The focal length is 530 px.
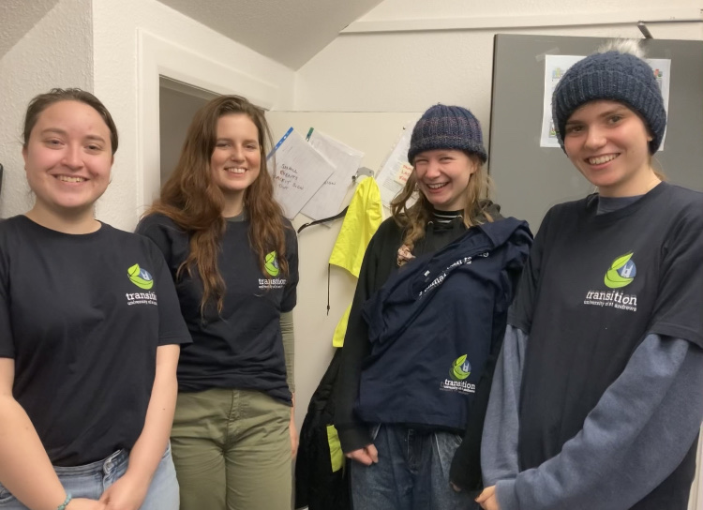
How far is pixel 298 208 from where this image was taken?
7.41 ft

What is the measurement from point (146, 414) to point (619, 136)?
1.03 metres

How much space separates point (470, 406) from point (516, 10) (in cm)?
184

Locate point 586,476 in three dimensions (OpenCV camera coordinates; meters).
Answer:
(0.36, 0.34, 0.83)

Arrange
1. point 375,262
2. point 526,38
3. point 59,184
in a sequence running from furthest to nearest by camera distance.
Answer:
point 526,38 → point 375,262 → point 59,184

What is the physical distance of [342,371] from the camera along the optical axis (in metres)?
1.33

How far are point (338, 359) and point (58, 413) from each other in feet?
4.25

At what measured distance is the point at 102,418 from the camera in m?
1.01

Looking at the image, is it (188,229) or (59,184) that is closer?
(59,184)

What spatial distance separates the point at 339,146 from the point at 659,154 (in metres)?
1.23

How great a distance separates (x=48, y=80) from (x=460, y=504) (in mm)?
1411

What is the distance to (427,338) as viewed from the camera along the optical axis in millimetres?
1193

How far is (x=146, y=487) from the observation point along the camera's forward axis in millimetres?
1065

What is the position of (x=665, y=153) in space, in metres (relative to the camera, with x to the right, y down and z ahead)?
(1.19, -0.38, 2.02)

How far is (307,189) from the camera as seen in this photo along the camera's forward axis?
2242 mm

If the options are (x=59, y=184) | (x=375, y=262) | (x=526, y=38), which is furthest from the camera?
(x=526, y=38)

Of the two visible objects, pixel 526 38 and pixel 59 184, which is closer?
pixel 59 184

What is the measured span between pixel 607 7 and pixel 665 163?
727 millimetres

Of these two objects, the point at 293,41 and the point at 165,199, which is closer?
the point at 165,199

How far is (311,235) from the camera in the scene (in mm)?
2264

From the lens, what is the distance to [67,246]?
3.40ft

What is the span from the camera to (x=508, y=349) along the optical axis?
1026 mm

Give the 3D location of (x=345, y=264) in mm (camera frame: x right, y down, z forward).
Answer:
(-25, 41, 2205)
